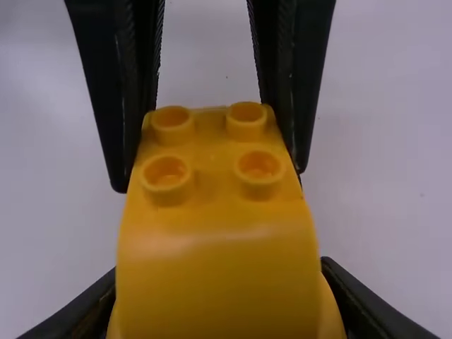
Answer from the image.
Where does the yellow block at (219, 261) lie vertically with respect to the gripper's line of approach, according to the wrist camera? up 34 mm
